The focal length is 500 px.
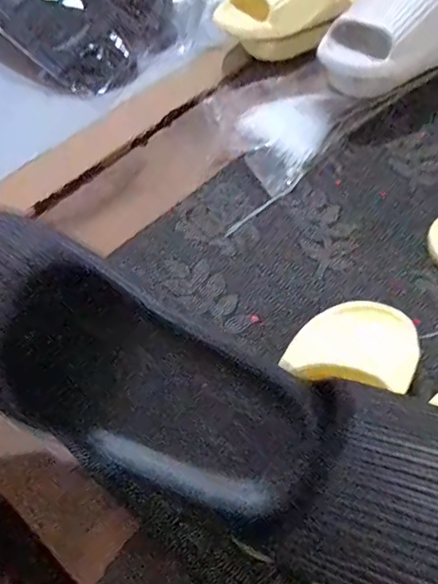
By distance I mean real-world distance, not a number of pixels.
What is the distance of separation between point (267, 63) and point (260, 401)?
2.010 feet

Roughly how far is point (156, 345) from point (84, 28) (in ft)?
1.827

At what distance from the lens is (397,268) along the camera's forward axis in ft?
1.784

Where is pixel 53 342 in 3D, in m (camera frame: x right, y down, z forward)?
(-0.090, 0.029, 0.270)

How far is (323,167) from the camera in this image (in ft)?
2.047

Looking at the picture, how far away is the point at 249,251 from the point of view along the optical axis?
0.554 meters

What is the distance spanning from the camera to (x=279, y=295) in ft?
1.716

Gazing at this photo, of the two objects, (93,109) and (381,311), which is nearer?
(381,311)

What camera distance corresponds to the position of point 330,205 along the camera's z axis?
593 mm

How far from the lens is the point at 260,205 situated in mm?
590

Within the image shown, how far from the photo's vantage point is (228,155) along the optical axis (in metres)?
0.632

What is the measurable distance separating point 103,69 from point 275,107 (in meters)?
0.230

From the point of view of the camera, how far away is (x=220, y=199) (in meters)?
0.595

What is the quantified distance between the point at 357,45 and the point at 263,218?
9.04 inches

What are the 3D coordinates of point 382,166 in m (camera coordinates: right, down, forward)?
(0.190, -0.140, 0.634)

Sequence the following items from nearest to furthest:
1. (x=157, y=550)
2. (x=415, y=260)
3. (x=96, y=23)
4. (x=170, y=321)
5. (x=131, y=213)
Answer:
(x=170, y=321)
(x=157, y=550)
(x=415, y=260)
(x=131, y=213)
(x=96, y=23)

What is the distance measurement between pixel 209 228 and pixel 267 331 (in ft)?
0.474

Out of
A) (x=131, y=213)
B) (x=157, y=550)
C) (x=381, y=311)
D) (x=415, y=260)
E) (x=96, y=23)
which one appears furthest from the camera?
(x=96, y=23)

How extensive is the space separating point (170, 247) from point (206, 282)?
0.190 feet

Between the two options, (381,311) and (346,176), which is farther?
(346,176)

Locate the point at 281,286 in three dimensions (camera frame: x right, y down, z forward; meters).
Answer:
(0.063, -0.002, 0.530)

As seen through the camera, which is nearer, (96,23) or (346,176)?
(346,176)

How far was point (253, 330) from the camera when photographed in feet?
1.615
